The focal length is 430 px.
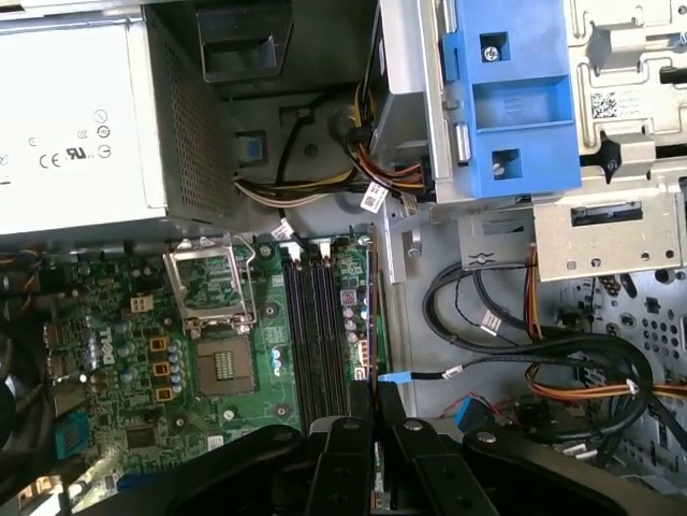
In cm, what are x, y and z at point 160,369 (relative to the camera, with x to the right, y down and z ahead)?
(-13.3, 7.7, 30.5)

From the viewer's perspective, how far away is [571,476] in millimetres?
88

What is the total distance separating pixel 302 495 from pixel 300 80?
0.865ft

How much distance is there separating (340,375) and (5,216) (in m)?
0.22

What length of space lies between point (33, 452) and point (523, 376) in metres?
0.33

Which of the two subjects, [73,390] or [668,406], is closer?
[668,406]

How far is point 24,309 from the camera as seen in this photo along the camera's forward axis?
0.26 m

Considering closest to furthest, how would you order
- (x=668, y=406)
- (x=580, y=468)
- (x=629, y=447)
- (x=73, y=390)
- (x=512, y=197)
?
1. (x=580, y=468)
2. (x=512, y=197)
3. (x=668, y=406)
4. (x=629, y=447)
5. (x=73, y=390)

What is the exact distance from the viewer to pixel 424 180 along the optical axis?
284 millimetres

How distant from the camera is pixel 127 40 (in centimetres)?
16.3

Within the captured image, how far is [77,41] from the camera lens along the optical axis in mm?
162

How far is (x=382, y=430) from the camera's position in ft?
0.42

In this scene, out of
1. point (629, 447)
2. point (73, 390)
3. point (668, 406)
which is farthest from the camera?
point (73, 390)

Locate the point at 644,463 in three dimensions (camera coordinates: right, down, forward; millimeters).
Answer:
(192, 128, 268)

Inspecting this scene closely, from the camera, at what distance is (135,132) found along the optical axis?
0.16 meters

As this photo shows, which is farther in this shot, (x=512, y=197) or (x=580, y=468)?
(x=512, y=197)

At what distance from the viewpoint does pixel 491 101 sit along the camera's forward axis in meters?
0.16

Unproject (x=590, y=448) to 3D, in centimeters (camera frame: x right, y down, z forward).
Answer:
(14.2, 10.7, 24.2)

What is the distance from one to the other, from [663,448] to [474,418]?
0.355ft

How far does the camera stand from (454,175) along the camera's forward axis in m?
0.17

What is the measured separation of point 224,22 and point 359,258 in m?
0.18

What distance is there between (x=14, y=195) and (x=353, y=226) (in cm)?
20.6
